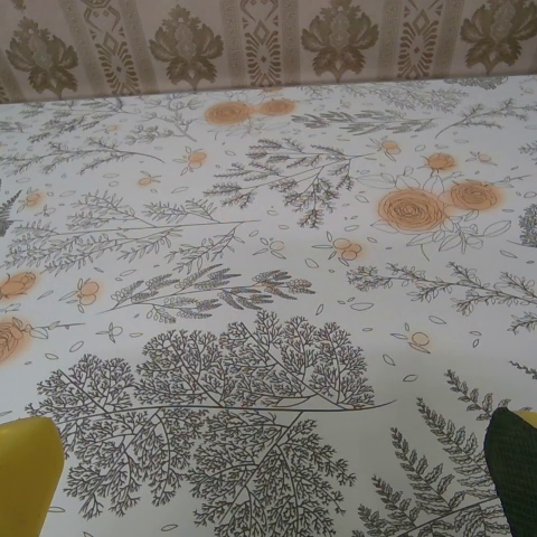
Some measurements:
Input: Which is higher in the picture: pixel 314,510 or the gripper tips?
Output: the gripper tips
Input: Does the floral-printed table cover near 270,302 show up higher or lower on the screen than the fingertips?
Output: higher
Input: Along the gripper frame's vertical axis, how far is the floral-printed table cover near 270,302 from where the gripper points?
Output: down by 4.0 cm
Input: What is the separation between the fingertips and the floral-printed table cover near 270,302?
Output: 13.4 cm
